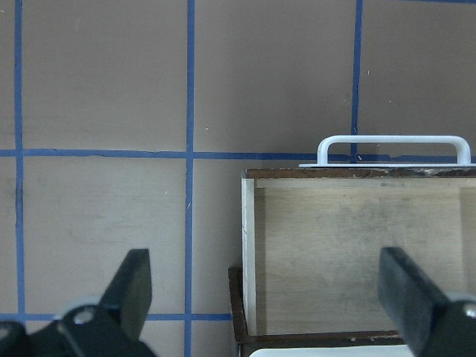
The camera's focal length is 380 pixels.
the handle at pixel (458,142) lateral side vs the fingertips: Right
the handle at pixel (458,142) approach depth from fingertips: 26.4 centimetres
